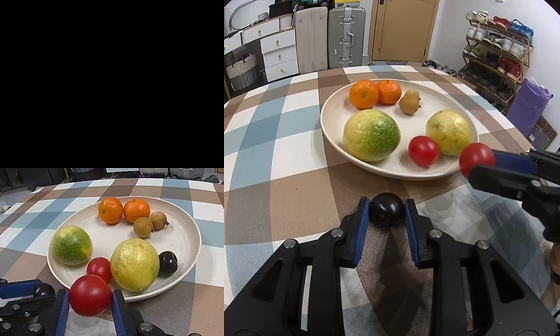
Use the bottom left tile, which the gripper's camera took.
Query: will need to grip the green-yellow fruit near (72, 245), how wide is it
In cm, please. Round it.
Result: 6 cm.
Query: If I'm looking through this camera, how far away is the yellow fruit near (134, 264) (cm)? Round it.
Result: 16 cm.
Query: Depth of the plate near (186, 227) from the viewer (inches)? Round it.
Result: 9 in.
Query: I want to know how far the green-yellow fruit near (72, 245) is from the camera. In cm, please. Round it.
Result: 21 cm.
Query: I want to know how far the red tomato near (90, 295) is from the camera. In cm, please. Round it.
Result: 12 cm.
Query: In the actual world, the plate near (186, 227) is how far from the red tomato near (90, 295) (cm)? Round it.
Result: 19 cm.
